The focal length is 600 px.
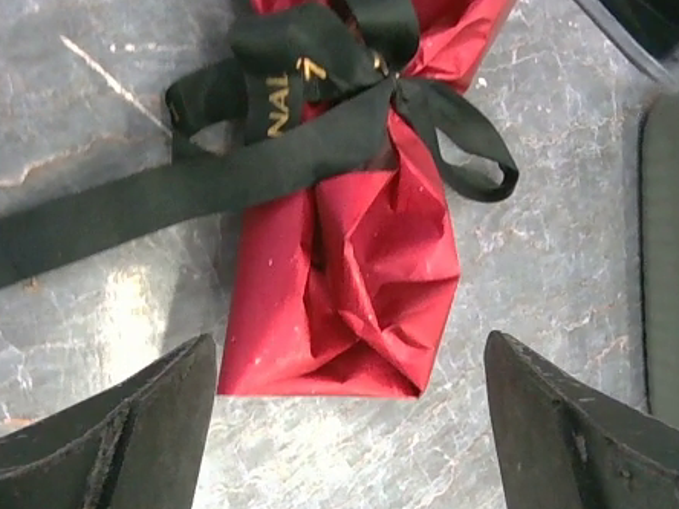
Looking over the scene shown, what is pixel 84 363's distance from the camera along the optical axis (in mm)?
249

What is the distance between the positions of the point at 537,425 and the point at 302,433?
0.748 feet

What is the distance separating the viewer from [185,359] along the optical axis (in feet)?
0.41

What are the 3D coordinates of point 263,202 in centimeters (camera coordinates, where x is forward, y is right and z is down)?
(24.8, -3.1, -2.1)

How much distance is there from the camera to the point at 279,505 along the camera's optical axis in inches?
12.15

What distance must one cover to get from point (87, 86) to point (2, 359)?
114 mm

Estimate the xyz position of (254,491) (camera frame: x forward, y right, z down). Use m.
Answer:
(0.299, -0.043, 0.120)

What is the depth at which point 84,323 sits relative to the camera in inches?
9.81

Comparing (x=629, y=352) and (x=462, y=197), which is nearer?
(x=462, y=197)

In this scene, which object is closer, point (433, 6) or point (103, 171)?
point (103, 171)

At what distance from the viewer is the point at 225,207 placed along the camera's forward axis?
24.6 cm

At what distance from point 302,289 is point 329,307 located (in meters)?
0.02

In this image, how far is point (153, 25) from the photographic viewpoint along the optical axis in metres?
0.26

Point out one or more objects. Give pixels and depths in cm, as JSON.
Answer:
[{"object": "black ribbon", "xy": [317, 74], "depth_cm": 24.0}]

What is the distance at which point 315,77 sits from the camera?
0.24m

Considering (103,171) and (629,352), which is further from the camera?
(629,352)

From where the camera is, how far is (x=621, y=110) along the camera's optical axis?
0.50 meters

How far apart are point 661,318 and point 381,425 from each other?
0.31 m
